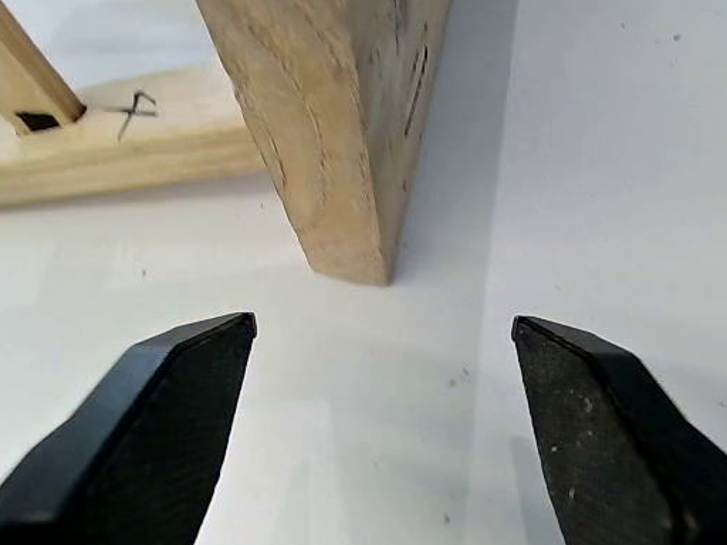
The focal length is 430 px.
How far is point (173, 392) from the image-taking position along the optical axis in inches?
2.72

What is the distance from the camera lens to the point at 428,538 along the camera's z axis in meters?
0.10

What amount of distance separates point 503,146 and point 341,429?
117 mm

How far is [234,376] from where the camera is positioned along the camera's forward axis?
0.09m

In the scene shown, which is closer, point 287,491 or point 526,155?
point 287,491

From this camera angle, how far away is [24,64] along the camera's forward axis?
6.22 inches

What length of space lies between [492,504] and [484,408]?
0.02 metres

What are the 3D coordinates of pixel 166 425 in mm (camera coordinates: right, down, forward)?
(-30, 23, 67)

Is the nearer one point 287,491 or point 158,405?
point 158,405

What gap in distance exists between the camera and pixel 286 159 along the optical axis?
0.11 meters

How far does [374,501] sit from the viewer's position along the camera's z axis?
112 mm

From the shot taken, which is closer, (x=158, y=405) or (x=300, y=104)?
(x=158, y=405)

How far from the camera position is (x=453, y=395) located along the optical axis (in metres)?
0.12

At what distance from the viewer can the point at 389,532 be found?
4.24 inches

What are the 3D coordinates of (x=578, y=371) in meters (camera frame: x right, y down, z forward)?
(0.036, 0.017, 0.069)

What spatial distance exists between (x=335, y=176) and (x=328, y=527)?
0.09 meters

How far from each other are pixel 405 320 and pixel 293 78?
7.5cm

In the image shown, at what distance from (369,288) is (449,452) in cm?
5.6

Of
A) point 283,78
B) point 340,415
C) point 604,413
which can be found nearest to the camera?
point 604,413

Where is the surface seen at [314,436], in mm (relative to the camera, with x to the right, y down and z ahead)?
(-14, 47, 123)

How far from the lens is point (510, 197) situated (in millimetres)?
149

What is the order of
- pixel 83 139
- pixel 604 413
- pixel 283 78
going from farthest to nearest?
1. pixel 83 139
2. pixel 283 78
3. pixel 604 413
